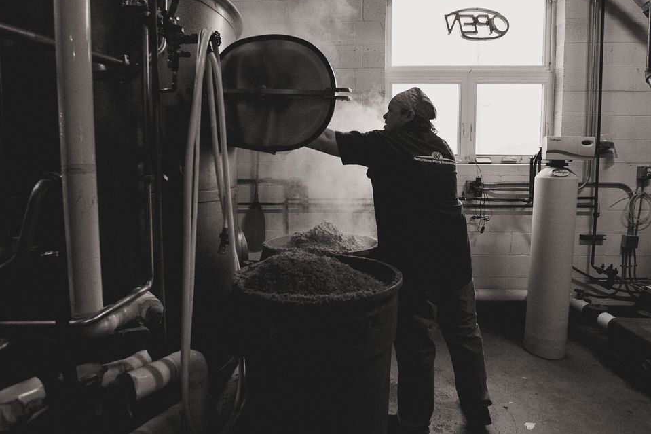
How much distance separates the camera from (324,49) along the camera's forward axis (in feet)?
10.3

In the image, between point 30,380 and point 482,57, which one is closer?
point 30,380

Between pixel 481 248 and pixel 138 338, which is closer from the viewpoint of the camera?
pixel 138 338

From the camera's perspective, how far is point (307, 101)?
1.77 m

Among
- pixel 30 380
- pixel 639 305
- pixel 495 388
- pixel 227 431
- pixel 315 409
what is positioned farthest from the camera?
pixel 639 305

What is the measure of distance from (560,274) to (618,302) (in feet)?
3.26

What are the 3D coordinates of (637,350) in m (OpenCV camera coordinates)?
(1.77, 0.75, 2.22)

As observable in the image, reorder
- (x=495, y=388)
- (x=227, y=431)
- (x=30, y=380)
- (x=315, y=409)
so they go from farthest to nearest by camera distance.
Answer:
(x=495, y=388), (x=227, y=431), (x=315, y=409), (x=30, y=380)

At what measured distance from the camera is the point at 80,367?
3.79ft

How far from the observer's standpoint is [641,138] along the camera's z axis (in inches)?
120

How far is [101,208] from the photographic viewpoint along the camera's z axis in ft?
4.86

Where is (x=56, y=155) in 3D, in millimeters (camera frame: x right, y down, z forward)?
(-932, -217, 1386)

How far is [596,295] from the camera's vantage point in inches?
122

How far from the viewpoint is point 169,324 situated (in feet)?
5.70

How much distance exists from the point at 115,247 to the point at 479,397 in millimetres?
1736

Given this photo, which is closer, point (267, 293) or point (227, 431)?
point (267, 293)

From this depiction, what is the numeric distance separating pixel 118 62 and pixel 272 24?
2.09 meters

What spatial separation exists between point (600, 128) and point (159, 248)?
328 centimetres

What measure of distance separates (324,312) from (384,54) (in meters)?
2.52

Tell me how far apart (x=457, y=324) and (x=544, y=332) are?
3.36 feet

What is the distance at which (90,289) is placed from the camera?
1176 millimetres

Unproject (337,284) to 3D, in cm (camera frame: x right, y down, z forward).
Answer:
(4, 23, 137)

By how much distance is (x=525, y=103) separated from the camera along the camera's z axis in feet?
10.6
